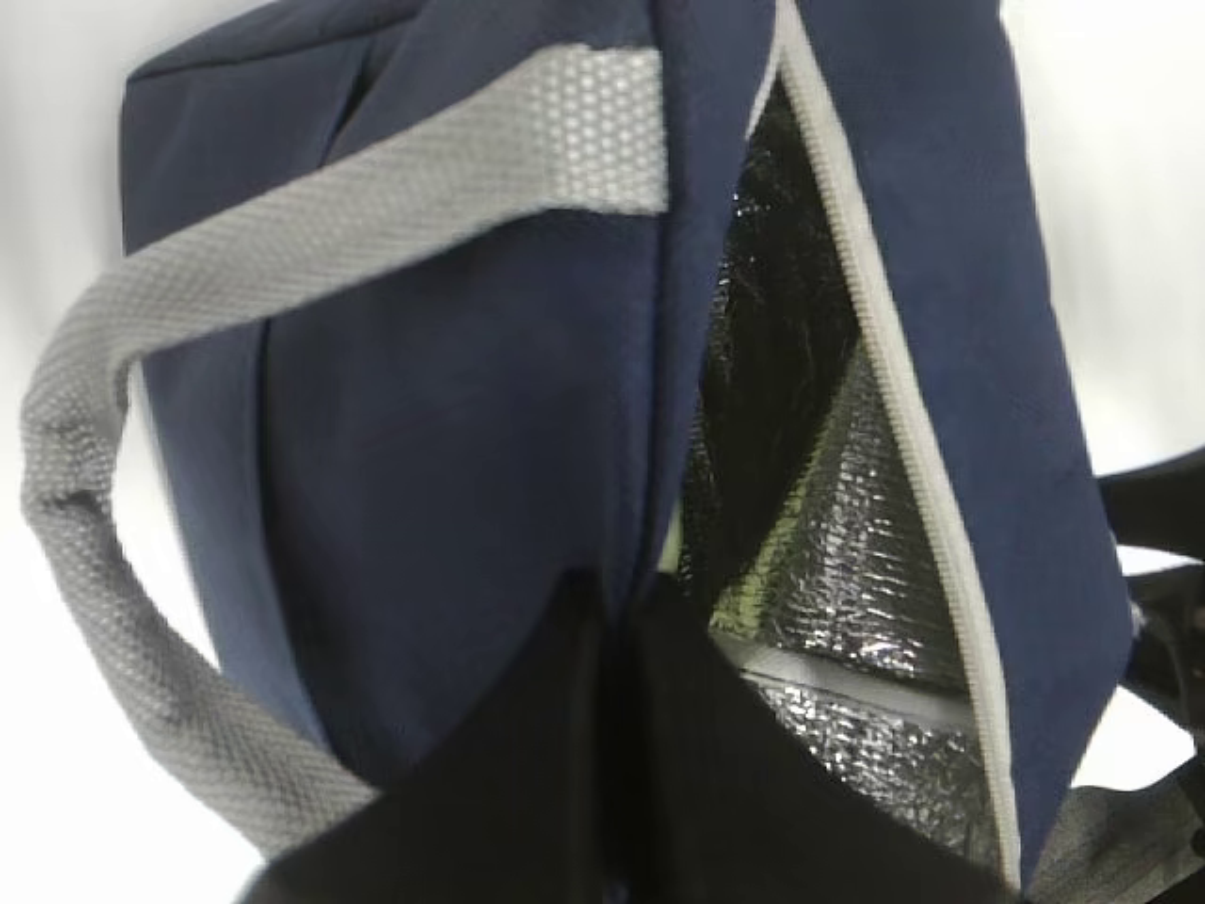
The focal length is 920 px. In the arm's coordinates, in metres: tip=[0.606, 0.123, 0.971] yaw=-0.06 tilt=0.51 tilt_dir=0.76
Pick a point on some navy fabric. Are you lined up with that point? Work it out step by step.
Navy fabric: at (454, 471)
Going straight down, the gripper lands at: (399, 516)
Offset right in the picture ≈ -0.018 m (measured parallel to the ground, though from here the point appears right of the landing spot)
Offset up in the picture ≈ 0.025 m
Picture right, in the arm's axes = (cos(yaw), sin(yaw)) = (cos(-0.06), sin(-0.06)) = (0.998, -0.060)
Picture up, in the arm's axes = (-sin(yaw), cos(yaw)) = (0.060, 0.998)
Move = offset right * picture right + offset up * picture up = -0.018 * (0.998, -0.060) + 0.025 * (0.060, 0.998) = (-0.016, 0.026) m
Goal = tip + move = (0.606, 0.123) + (-0.016, 0.026) = (0.590, 0.149) m
Distance to move = sqrt((-0.016)^2 + 0.026^2) = 0.031 m
Lined up (within 0.02 m)? 0.031 >= 0.02, so no
